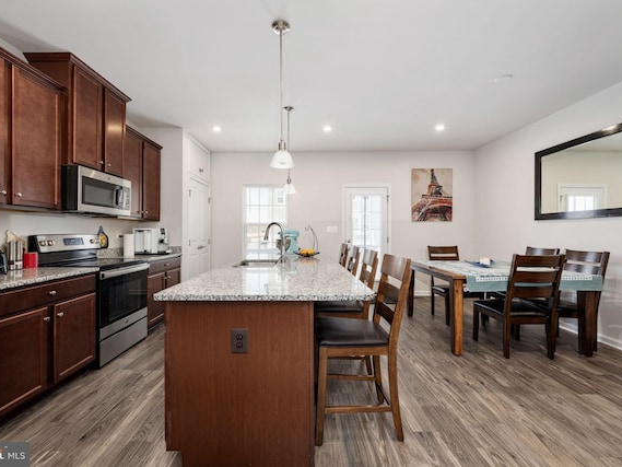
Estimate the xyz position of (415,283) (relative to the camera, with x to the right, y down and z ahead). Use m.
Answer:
(1.86, 0.89, 5.68)

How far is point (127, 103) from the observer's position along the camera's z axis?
11.6ft

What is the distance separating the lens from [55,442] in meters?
1.65

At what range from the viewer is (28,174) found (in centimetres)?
218

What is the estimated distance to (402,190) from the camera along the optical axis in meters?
5.61

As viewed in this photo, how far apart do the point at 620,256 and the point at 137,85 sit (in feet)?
16.3

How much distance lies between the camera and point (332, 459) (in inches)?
60.9

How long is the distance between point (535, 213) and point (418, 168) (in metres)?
1.98

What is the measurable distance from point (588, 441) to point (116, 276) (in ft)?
11.1

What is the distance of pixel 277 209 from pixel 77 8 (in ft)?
12.6

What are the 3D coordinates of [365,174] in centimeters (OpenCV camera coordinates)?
(96, -105, 563)

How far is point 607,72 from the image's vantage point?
290cm

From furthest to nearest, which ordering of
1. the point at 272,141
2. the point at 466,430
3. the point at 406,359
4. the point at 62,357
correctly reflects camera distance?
the point at 272,141 > the point at 406,359 > the point at 62,357 > the point at 466,430

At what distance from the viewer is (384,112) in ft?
12.4

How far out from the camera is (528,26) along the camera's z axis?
2237 millimetres

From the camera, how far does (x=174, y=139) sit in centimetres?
432

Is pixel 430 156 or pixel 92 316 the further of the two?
pixel 430 156

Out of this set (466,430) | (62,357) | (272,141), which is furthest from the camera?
(272,141)

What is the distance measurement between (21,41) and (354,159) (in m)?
4.42

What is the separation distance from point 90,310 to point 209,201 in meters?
3.22

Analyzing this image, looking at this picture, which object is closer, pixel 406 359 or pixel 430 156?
pixel 406 359

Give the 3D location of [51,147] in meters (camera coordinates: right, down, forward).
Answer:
(-2.00, -0.67, 2.39)

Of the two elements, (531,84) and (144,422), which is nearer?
(144,422)
